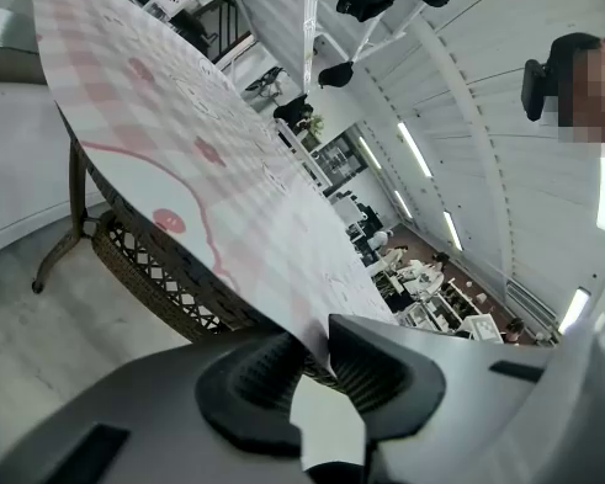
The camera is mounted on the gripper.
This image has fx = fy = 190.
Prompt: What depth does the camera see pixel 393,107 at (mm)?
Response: Pixel 393,107 sits about 2845 mm away.

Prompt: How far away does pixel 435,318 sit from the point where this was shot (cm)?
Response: Close to 334.4 cm.

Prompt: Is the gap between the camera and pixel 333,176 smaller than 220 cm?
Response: no

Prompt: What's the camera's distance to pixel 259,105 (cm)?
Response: Roughly 351.3 cm.

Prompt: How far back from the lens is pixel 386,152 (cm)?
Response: It's roughly 391.0 cm from the lens.

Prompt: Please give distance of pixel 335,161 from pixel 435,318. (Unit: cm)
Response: They're about 421.6 cm apart.

